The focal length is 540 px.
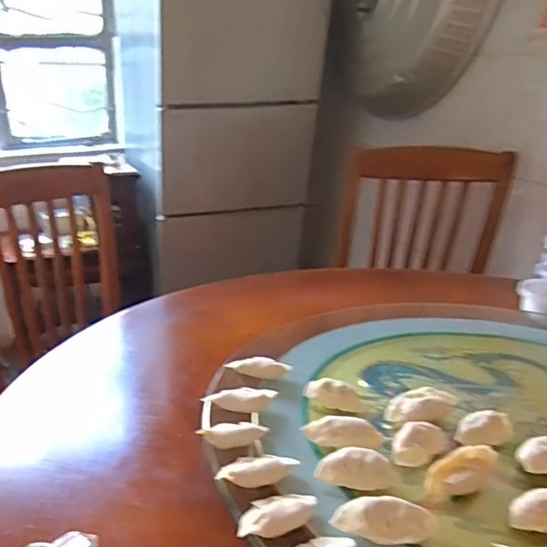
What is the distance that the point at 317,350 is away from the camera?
71.9 cm

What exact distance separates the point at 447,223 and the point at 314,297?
2.350ft

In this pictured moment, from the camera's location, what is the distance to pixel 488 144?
1.78 meters

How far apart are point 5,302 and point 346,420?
102.1 cm

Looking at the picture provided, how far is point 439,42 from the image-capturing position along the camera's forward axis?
1.82m

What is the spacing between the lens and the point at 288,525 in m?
0.42

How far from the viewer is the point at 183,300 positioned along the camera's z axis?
38.07 inches

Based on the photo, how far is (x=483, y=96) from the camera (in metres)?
1.78

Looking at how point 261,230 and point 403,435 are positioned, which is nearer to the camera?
point 403,435

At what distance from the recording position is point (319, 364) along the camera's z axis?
2.256 ft

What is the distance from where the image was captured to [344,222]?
5.523ft

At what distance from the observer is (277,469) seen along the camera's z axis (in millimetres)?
469

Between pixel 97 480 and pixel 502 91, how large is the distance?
1596 millimetres

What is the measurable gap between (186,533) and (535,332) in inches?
25.66

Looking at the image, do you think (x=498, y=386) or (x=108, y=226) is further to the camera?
(x=108, y=226)

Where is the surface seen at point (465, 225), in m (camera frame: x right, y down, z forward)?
(0.486, -0.099, 1.632)

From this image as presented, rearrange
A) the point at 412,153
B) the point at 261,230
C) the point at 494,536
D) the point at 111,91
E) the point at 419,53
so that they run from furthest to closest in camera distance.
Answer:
1. the point at 111,91
2. the point at 261,230
3. the point at 419,53
4. the point at 412,153
5. the point at 494,536

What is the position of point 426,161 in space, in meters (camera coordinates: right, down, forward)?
(0.372, -0.262, 1.606)

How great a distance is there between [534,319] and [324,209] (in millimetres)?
1161

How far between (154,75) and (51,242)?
2.157 feet

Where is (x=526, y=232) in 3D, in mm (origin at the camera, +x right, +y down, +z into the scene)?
(666, -81, 1711)

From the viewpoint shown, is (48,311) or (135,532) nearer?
(135,532)

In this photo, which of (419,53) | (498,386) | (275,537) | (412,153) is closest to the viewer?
(275,537)
